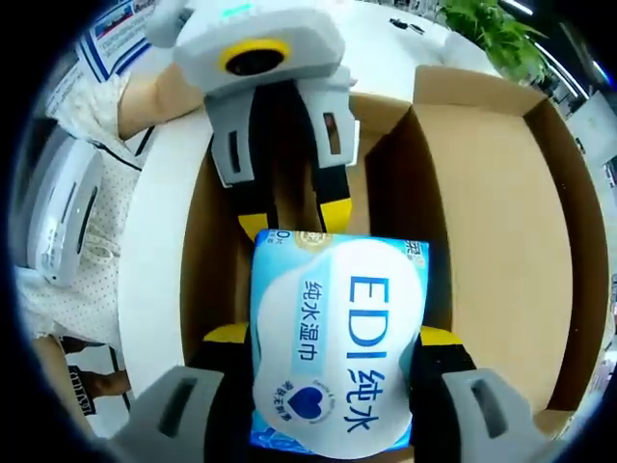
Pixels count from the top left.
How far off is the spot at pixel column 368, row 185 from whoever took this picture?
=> The distance from the camera to the spot at pixel column 368, row 185 comes out to 210 mm.
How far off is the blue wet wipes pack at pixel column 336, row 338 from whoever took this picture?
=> The distance from the camera to the blue wet wipes pack at pixel column 336, row 338 comes out to 75 mm.
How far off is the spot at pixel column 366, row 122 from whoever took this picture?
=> The distance from the camera to the spot at pixel column 366, row 122 comes out to 168 mm.
